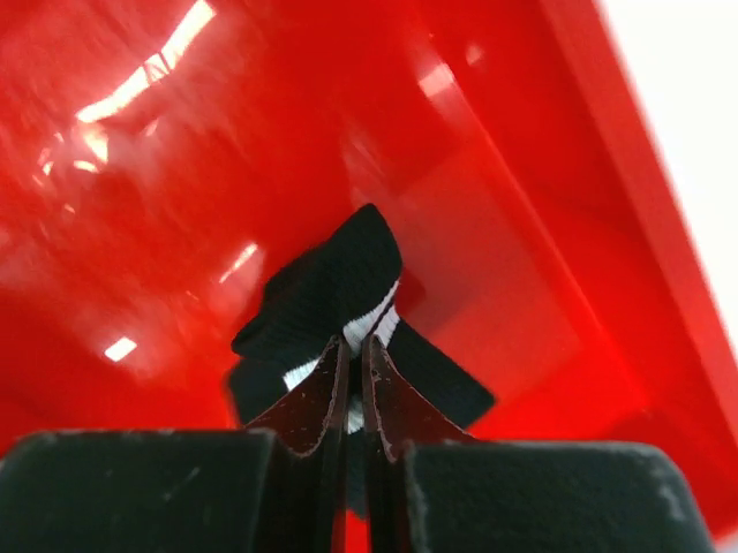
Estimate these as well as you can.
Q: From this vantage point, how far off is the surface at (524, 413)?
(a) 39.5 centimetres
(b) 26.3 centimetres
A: (b)
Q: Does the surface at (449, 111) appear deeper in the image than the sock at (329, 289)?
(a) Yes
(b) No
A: (a)
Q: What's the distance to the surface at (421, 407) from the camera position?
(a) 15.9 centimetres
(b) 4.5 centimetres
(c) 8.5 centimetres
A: (c)
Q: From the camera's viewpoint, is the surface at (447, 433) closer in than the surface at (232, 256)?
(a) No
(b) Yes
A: (b)
